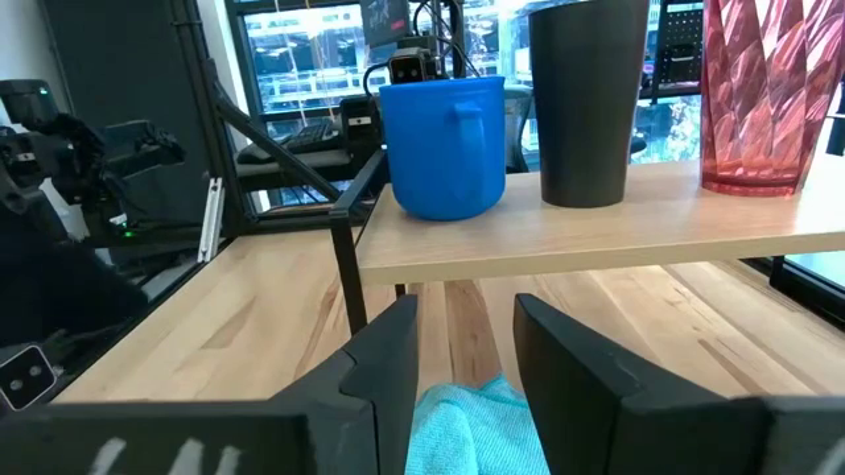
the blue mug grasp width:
0.08 meters
